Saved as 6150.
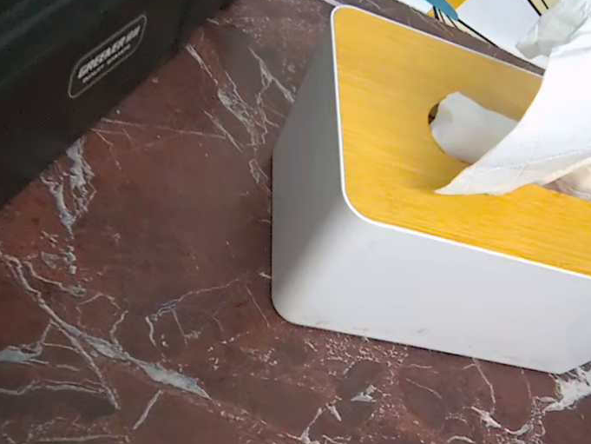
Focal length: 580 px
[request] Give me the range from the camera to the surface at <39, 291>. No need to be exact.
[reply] 11 in
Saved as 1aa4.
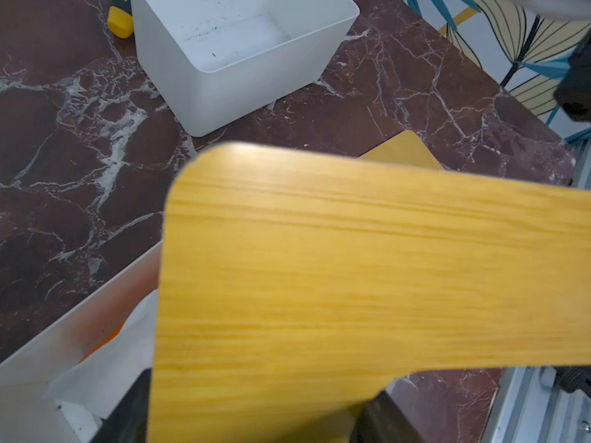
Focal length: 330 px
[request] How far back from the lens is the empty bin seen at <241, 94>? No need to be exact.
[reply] 12 in
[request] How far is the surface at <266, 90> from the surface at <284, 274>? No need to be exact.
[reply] 12 in
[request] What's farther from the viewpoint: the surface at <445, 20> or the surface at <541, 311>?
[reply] the surface at <445, 20>
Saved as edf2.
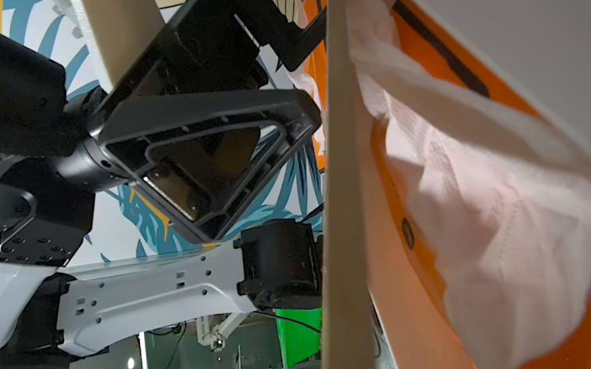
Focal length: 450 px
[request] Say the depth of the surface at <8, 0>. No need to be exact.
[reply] 24 in
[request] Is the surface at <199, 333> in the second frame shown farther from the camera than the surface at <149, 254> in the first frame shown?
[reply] no
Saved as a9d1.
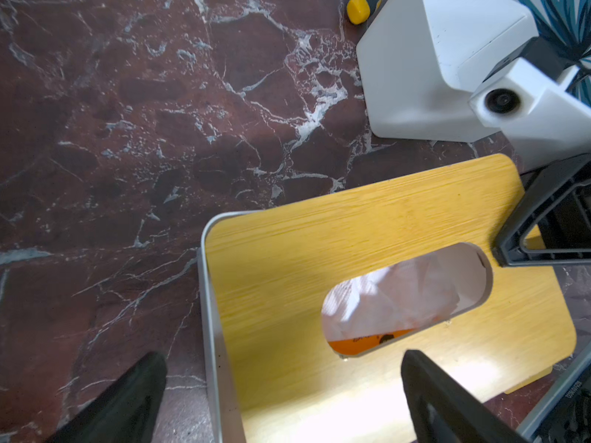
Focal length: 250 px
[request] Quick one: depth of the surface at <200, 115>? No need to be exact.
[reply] 9 in
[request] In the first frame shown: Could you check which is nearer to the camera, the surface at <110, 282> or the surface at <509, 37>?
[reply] the surface at <110, 282>
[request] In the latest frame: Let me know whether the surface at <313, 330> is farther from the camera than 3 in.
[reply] yes
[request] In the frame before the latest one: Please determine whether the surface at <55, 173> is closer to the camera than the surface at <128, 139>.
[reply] no
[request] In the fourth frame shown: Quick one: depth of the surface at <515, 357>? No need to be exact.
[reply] 6 in
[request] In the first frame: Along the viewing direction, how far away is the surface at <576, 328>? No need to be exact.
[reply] 13 in
